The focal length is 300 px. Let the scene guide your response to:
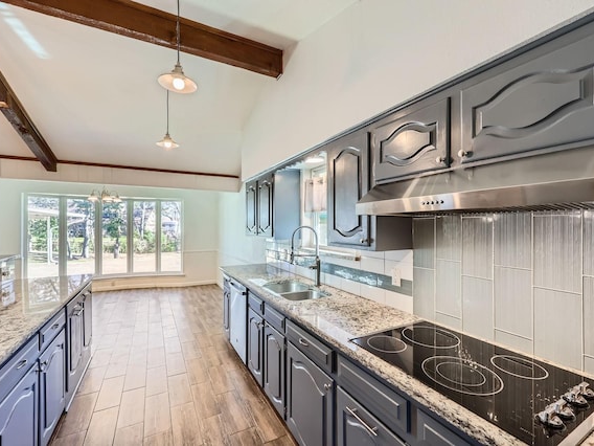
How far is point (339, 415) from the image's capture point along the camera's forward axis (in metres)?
1.49

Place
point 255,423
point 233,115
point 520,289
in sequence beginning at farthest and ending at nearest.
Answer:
point 233,115, point 255,423, point 520,289

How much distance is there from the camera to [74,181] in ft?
15.1

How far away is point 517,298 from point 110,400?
3070mm

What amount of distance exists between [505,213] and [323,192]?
171cm

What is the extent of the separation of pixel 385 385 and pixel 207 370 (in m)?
2.40

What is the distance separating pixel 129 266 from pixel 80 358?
4520 mm

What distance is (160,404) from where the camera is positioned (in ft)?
8.16

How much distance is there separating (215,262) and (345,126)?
6064 mm

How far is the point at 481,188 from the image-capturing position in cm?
107

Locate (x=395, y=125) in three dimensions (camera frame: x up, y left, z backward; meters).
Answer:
(0.52, -0.53, -1.59)

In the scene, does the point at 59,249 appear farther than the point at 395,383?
Yes

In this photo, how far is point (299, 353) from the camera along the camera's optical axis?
73.5 inches

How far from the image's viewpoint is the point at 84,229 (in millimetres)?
6477

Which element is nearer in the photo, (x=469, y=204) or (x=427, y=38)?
(x=469, y=204)

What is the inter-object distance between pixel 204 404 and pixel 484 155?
267 centimetres

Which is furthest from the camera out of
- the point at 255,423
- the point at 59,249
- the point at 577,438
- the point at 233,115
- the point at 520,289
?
the point at 59,249

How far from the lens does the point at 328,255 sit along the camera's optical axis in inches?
107

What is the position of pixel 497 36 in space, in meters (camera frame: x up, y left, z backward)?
(0.70, -0.75, -1.11)

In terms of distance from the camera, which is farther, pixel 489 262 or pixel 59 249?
pixel 59 249

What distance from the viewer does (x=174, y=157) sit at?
15.8 feet

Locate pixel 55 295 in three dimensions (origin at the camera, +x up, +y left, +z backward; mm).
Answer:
(-578, 1912, -2409)

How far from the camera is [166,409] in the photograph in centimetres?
242
